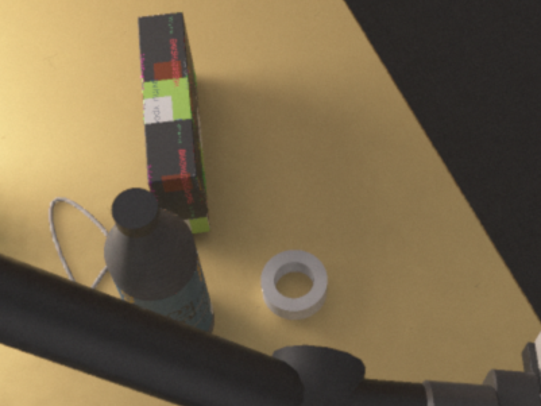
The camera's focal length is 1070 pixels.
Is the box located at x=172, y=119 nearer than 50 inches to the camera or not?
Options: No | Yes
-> Yes
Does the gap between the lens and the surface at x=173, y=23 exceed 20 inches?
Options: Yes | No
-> Yes
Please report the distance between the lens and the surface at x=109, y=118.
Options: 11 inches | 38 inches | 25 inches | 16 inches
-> 38 inches
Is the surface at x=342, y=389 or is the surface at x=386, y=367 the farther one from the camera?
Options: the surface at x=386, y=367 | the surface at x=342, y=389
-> the surface at x=386, y=367
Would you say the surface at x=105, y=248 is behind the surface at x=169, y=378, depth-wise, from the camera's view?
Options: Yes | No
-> Yes
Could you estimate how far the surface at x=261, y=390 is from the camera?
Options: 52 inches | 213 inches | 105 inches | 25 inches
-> 25 inches
